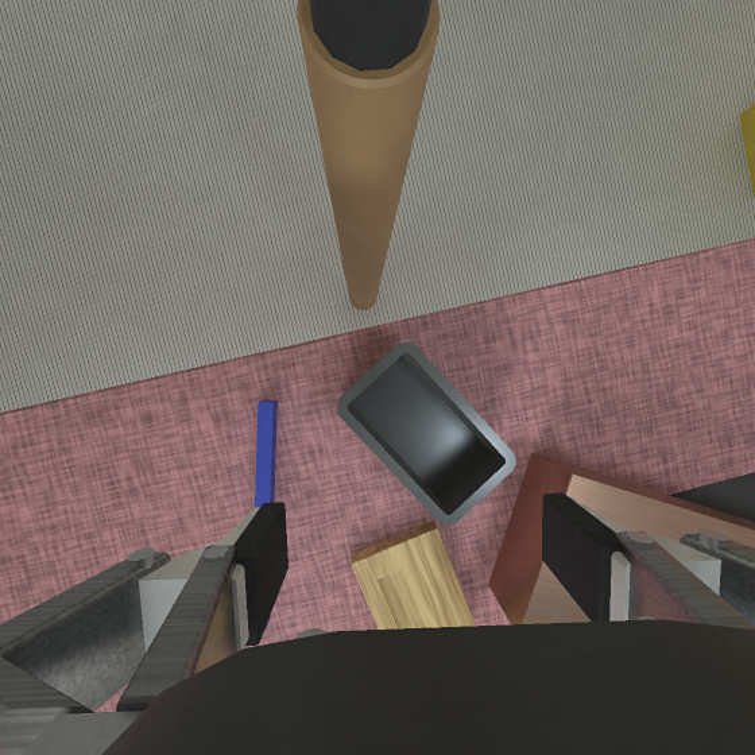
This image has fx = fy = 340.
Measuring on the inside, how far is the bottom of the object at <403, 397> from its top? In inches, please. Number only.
1.4

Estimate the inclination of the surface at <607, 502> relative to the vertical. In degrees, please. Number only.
90

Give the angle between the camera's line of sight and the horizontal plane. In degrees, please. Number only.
87

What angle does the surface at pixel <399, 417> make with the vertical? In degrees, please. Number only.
90

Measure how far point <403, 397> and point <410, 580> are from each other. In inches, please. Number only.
5.0

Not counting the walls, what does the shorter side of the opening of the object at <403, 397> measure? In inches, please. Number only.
1.9

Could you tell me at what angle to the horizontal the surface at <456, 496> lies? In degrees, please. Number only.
90

